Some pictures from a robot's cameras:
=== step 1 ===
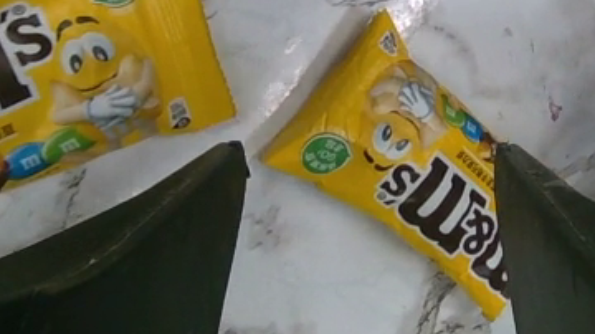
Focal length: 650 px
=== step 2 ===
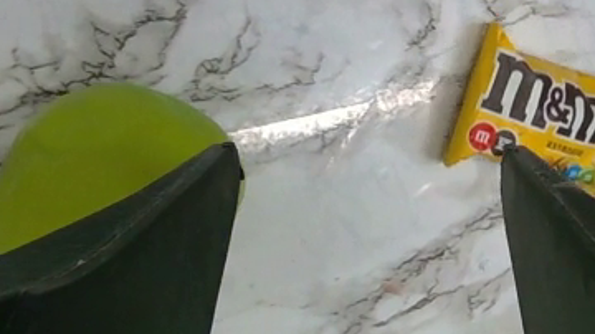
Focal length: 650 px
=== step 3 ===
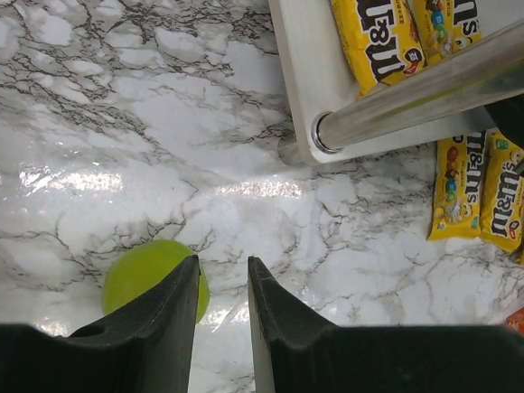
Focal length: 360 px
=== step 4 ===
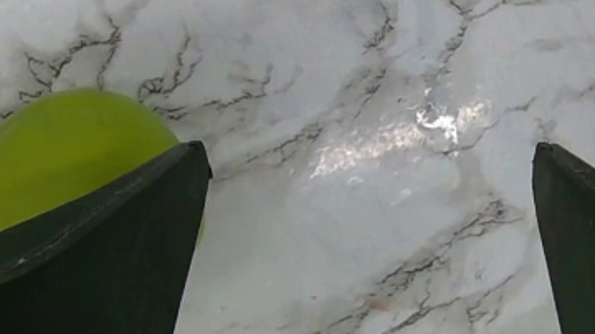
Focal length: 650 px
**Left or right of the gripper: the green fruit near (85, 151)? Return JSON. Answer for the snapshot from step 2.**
{"result": "left"}

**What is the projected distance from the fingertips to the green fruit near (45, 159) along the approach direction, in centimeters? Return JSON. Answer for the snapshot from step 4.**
{"result_cm": 1.2}

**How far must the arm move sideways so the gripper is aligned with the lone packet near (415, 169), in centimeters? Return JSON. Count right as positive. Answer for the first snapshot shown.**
{"right_cm": 1.4}

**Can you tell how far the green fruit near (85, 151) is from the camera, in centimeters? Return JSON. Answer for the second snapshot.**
{"result_cm": 16.9}

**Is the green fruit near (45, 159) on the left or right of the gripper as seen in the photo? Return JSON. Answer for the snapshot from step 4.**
{"result": "left"}

